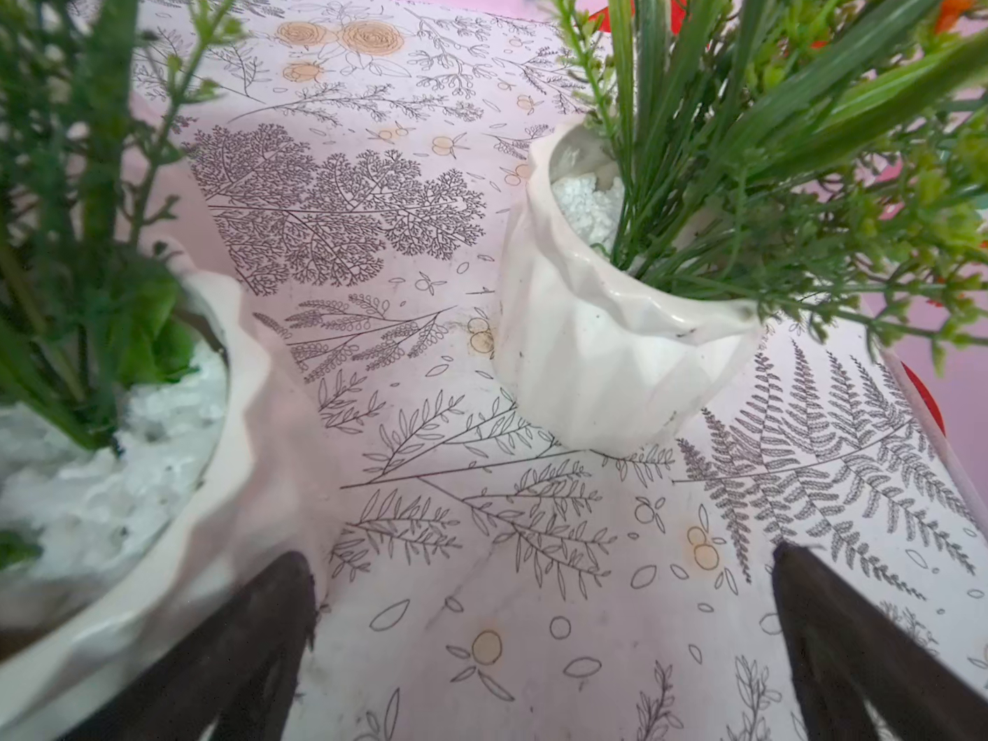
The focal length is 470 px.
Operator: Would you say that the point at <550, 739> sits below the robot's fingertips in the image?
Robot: Yes
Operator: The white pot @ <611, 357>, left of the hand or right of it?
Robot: Right
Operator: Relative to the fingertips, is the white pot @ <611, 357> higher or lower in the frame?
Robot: Higher
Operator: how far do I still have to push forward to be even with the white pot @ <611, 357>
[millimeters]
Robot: ~50 millimeters
